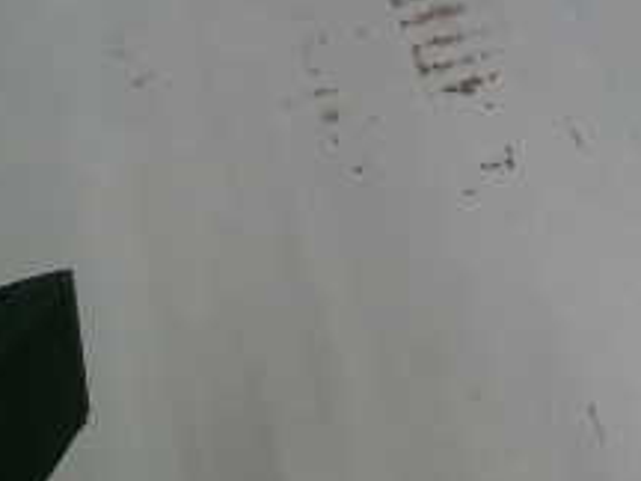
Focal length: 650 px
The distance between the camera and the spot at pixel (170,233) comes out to 21.3cm.
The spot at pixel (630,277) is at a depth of 23.1cm.
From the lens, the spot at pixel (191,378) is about 19.9cm away.
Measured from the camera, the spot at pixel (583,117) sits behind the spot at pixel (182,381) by 5.3cm.
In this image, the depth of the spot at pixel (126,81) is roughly 23.0cm.
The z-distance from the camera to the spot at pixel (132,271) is 20.7cm.
